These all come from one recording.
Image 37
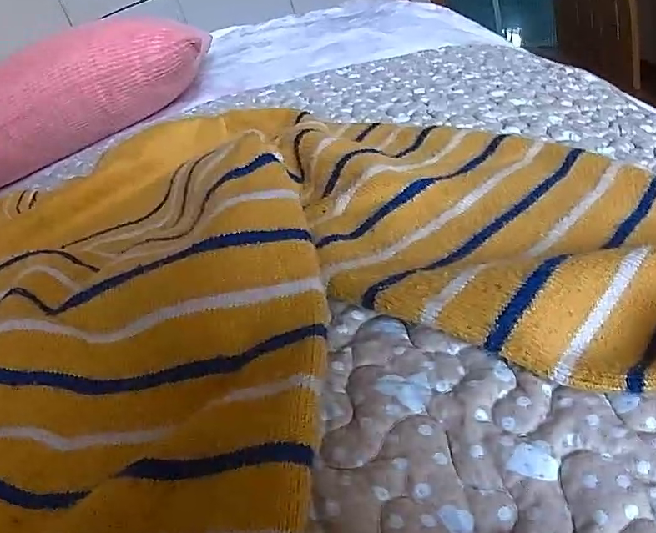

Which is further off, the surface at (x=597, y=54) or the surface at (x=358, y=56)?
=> The surface at (x=597, y=54) lies farther out.
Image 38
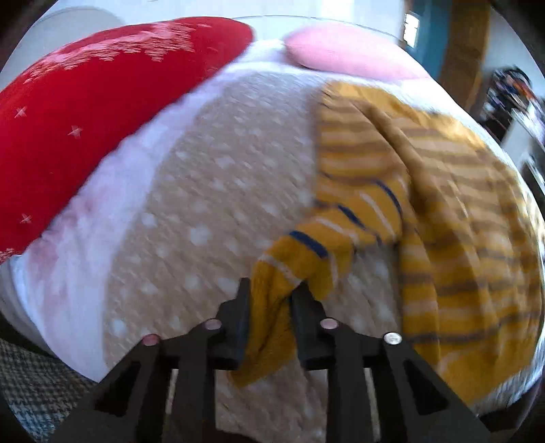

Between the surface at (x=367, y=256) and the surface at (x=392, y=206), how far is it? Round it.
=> It comes to 4 cm.
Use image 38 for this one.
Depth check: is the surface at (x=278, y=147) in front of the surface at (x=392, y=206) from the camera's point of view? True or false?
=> False
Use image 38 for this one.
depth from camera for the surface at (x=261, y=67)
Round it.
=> Approximately 44 cm.
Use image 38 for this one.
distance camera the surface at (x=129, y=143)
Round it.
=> About 24 cm from the camera.
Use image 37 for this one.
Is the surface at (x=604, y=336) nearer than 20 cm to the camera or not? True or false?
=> True
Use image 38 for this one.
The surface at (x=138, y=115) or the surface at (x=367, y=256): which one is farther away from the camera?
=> The surface at (x=138, y=115).
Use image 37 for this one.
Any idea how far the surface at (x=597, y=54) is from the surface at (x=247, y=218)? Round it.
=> That's roughly 284 cm.
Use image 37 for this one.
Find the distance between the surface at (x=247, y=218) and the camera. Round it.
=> The surface at (x=247, y=218) sits about 17 cm away.
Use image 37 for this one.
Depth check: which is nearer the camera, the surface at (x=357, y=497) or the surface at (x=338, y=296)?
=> Going with the surface at (x=357, y=497).
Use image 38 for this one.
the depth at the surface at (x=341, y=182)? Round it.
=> The camera is 17 cm from the surface at (x=341, y=182).
